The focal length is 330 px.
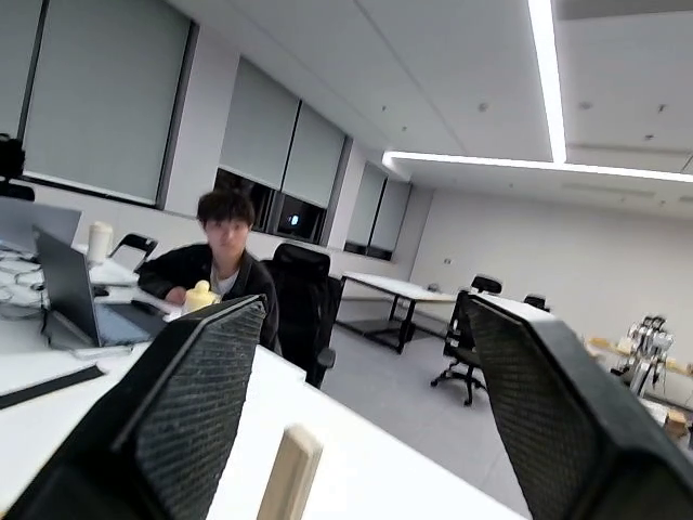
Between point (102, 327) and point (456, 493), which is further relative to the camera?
point (102, 327)

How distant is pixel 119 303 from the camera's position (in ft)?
3.32

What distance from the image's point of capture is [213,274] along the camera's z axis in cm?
123.7

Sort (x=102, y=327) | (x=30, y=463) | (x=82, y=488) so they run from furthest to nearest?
1. (x=102, y=327)
2. (x=30, y=463)
3. (x=82, y=488)

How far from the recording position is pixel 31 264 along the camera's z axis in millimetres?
1126

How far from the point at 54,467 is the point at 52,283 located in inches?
42.91

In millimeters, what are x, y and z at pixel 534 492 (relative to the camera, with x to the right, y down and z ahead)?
(35, 42, 65)

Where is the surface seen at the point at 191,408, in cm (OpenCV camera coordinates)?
(-3.2, 2.4, 6.2)

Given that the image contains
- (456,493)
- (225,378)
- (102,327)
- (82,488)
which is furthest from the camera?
(102,327)

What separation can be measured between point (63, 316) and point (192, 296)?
0.33 meters

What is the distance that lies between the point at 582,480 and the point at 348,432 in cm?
70.7

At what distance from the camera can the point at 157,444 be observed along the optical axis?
5.3 cm

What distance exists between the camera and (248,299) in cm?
9.1

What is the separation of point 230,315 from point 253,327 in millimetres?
14

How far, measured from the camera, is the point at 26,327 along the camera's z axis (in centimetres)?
75.1

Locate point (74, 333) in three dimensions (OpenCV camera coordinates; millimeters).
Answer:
(-679, 124, 787)

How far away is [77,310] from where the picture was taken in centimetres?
78.9

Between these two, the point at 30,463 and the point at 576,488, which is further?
the point at 30,463

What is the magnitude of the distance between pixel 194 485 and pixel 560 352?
7.3 cm

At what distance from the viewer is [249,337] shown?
0.09 meters

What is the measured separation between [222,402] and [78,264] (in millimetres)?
886

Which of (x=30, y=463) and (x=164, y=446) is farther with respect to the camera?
(x=30, y=463)

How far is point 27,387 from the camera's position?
56.6 centimetres
